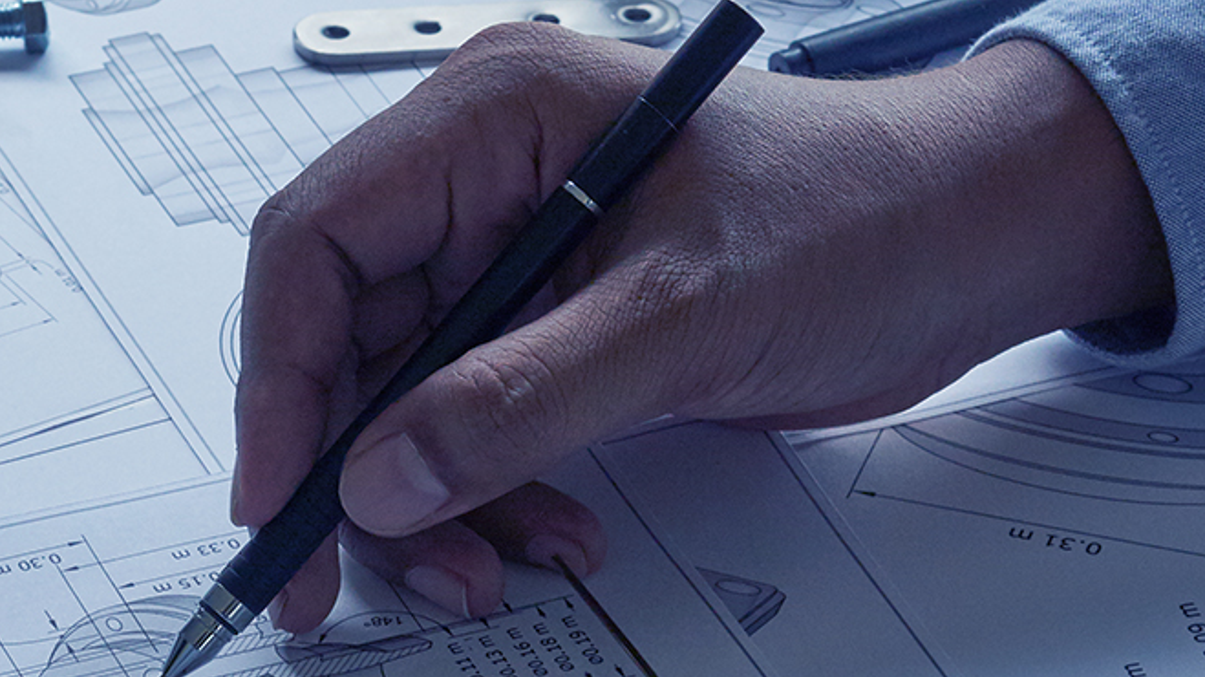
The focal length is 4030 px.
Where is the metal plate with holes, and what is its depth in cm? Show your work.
Position in the image: (470, 21)
Opposite edges: (297, 41), (679, 13)
Span in the image = √((679 − 297)² + (41 − 13)²) = 383 px
Actual span ≈ 7.5 cm
Depth = focal length × actual span / span in the image = 4030 × 7.5 / 383 = 78.9 cm
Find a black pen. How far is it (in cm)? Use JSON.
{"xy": [472, 324], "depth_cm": 65.5}
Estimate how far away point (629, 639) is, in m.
0.658
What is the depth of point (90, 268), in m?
0.730
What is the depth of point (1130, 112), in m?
0.690
